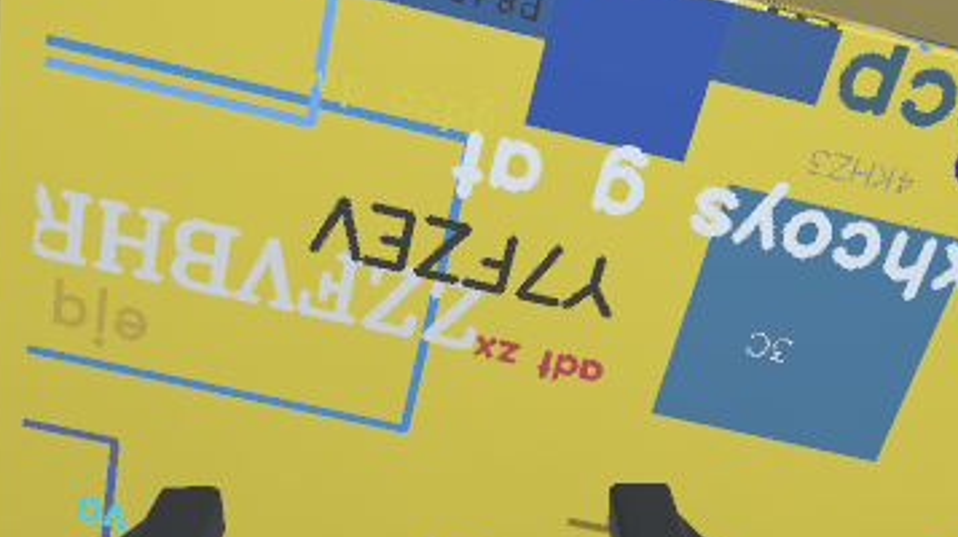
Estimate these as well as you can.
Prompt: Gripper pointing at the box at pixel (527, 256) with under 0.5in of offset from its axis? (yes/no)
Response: no

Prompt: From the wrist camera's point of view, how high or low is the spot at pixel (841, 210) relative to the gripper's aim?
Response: up 1.0in

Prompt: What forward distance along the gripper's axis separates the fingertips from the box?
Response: approx. 1.9in

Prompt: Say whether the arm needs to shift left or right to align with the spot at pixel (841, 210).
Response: right

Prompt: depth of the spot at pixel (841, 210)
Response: approx. 6.2in

